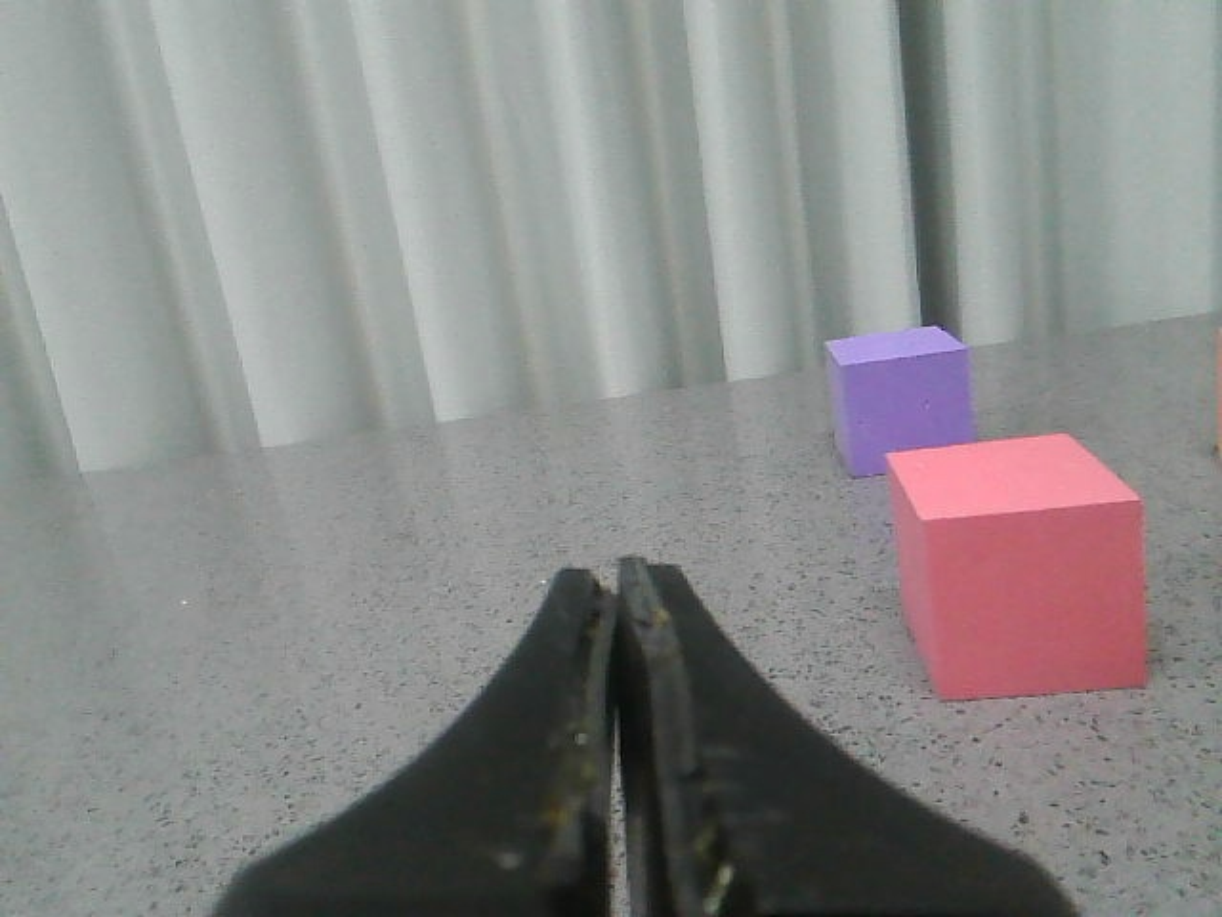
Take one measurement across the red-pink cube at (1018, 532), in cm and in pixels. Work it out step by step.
Physical span ~ 8.3 cm
Endpoints: (1011, 439), (1031, 695)
Apparent span = sqrt((1031 - 1011)**2 + (695 - 439)**2) = 257 px
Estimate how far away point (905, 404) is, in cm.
46.6
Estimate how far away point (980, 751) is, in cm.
26.5
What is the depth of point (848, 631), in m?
0.337
